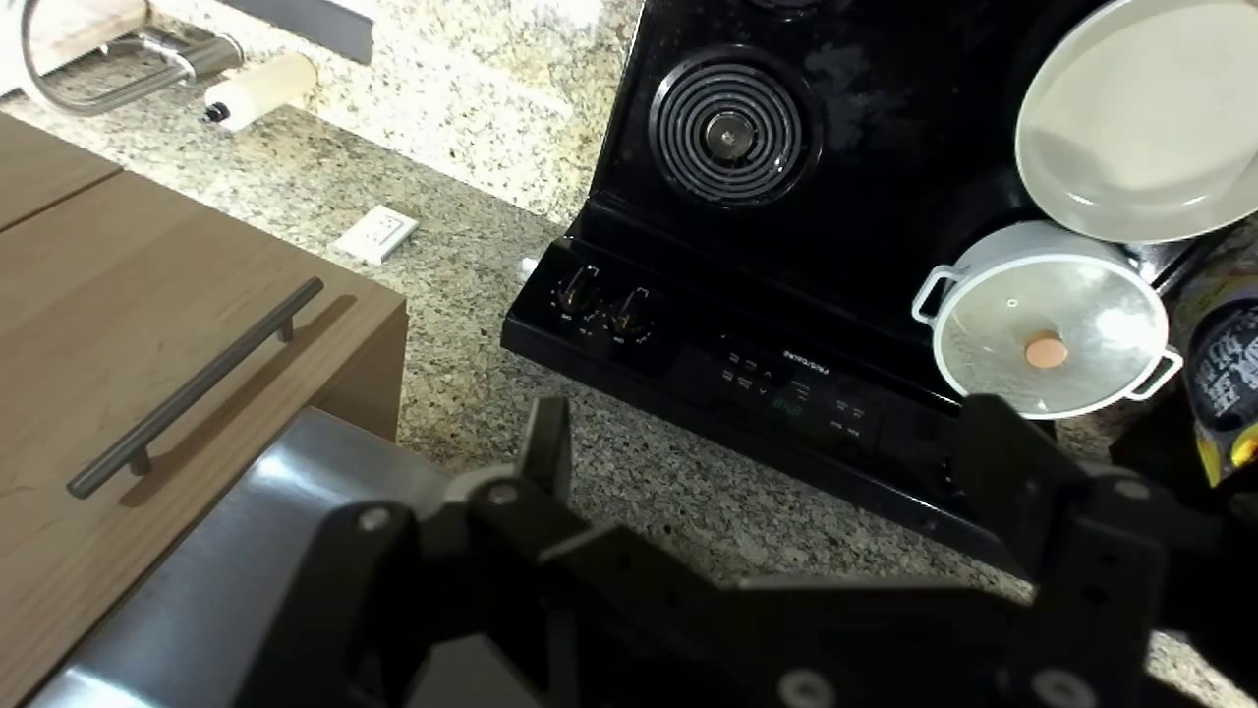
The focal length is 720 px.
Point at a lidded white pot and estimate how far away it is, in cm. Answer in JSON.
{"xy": [1081, 324], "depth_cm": 86.9}
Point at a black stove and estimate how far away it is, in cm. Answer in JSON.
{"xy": [884, 196], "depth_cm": 96.5}
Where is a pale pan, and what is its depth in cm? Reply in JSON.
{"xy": [1141, 119], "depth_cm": 80.6}
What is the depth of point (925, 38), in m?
0.836
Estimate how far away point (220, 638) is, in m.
0.317
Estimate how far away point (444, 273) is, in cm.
104.6
